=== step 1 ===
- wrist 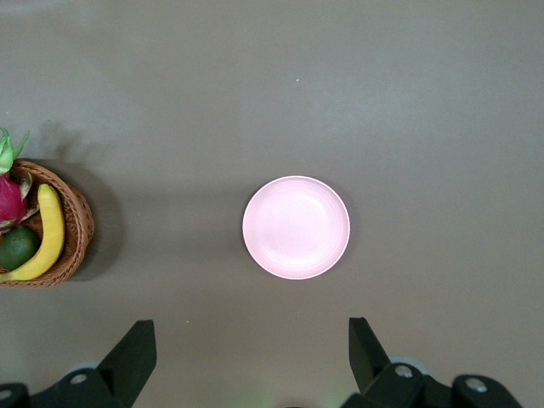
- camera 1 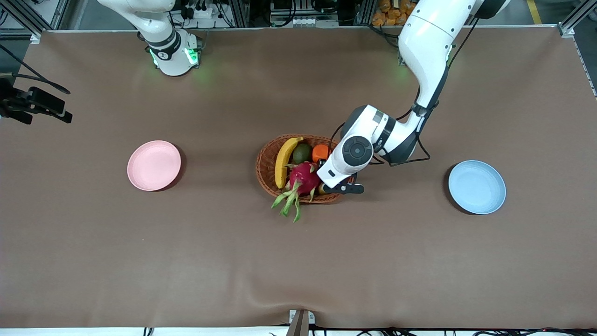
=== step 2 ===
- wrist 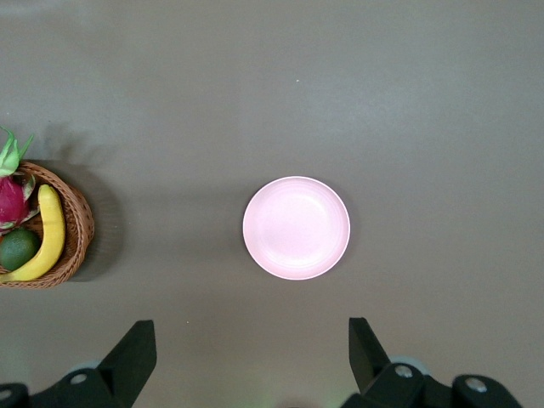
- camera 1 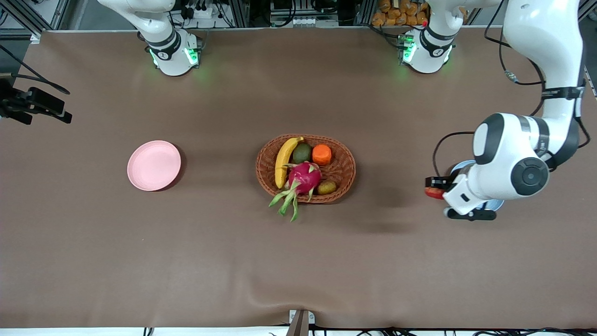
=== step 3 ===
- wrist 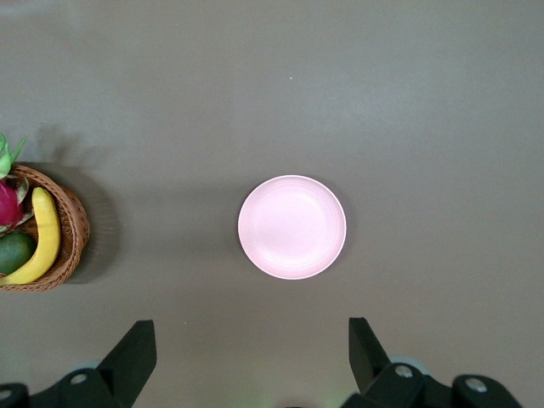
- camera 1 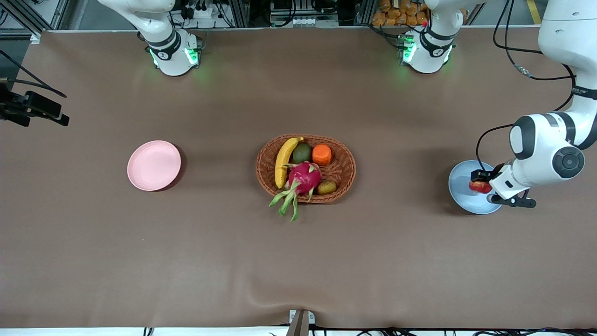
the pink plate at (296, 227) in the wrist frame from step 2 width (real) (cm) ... 19.7
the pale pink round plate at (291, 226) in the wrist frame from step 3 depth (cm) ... 61.0
